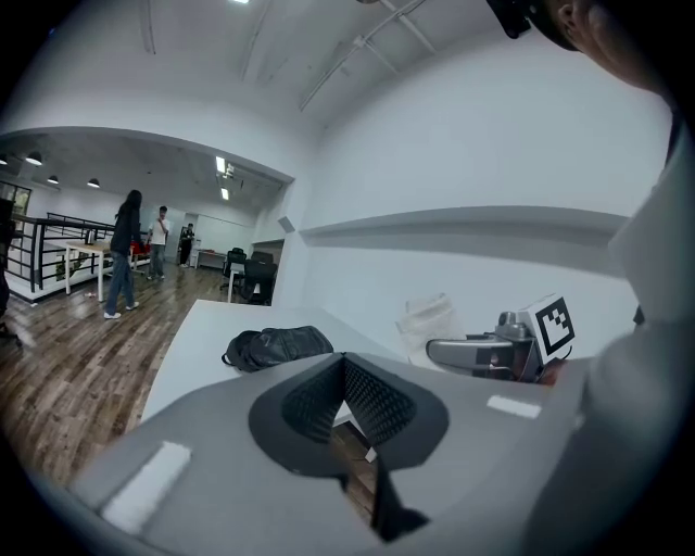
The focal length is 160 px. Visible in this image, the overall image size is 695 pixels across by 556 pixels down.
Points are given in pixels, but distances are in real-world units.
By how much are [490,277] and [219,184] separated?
18.987 feet

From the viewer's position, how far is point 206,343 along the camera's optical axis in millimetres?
508

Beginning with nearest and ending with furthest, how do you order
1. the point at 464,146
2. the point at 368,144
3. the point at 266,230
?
1. the point at 464,146
2. the point at 368,144
3. the point at 266,230

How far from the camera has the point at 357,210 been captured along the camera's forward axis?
1.05m

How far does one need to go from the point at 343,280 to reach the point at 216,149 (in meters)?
1.96

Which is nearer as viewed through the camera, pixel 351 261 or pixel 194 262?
pixel 351 261

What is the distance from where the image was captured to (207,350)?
47.5cm

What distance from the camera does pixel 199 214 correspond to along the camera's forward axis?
445.2 centimetres

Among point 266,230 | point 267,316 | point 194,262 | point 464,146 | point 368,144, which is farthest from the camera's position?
point 194,262

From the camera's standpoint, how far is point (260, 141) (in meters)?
1.48

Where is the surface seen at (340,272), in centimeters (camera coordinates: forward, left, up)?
(136.5, 1.3, 3.8)

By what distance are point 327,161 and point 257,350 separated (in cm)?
190.2

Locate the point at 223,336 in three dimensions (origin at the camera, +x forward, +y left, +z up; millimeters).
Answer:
(601, 517, -260)

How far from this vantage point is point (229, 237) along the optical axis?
5207 millimetres

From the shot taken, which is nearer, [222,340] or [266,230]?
[222,340]

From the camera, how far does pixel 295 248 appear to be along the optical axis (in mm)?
1891

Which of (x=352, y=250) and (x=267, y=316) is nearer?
(x=267, y=316)

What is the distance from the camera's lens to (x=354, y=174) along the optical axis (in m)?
1.15

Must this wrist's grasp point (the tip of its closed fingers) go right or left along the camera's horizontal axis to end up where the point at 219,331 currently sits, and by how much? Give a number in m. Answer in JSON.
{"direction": "left", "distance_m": 0.561}

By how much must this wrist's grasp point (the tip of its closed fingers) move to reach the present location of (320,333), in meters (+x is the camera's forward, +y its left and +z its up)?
(0.545, 0.095, -0.185)

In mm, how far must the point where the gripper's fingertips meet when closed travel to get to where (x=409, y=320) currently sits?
121

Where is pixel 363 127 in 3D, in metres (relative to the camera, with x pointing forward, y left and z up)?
(1.179, -0.194, 1.355)

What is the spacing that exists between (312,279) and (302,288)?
0.23 meters

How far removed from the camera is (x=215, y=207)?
475.0 centimetres

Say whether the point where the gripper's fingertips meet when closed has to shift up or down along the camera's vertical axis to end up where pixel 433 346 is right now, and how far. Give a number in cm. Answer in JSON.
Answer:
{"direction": "down", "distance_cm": 3.3}

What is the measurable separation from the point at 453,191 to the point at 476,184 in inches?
3.91

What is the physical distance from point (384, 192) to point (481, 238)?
0.56 meters
